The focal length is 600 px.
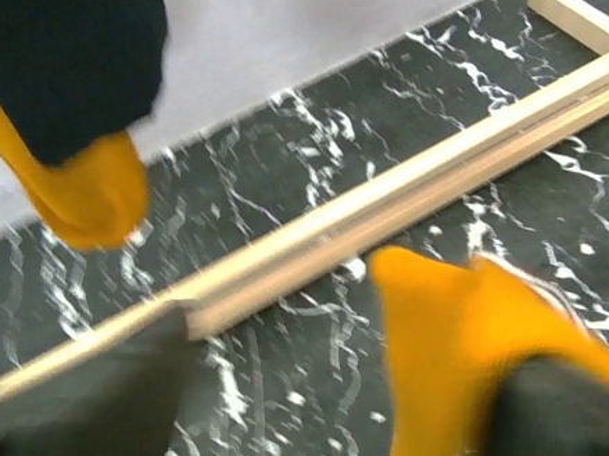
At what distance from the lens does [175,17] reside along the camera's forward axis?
1.454 feet

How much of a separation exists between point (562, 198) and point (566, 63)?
0.428 ft

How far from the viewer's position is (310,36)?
1.603ft

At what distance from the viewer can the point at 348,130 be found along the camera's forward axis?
0.460 meters

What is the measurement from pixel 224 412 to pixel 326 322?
0.261 feet

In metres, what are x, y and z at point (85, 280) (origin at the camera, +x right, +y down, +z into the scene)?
(-0.159, 0.039, 0.444)

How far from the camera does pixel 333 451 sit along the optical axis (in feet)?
1.030

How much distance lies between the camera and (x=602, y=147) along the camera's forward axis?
38.2 cm

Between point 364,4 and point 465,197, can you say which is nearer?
point 465,197

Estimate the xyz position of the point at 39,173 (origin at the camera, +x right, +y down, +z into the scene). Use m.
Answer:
(-0.112, -0.023, 0.260)

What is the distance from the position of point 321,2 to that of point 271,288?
24.0 centimetres

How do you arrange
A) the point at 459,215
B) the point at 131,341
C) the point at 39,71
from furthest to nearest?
the point at 459,215, the point at 39,71, the point at 131,341

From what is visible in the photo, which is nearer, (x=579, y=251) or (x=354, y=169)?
(x=579, y=251)

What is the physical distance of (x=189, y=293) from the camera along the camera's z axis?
35.2cm

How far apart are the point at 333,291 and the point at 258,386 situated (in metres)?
0.074

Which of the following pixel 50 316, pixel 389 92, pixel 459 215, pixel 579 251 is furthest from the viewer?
pixel 389 92

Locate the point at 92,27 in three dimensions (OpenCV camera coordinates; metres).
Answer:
(-0.079, -0.075, 0.228)

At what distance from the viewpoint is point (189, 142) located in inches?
19.98

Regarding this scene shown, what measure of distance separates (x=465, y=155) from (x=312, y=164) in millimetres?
127

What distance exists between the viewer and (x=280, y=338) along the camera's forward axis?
14.44 inches

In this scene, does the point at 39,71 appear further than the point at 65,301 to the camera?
No

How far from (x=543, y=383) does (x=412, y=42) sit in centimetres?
45.6

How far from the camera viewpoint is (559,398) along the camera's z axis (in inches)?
3.31
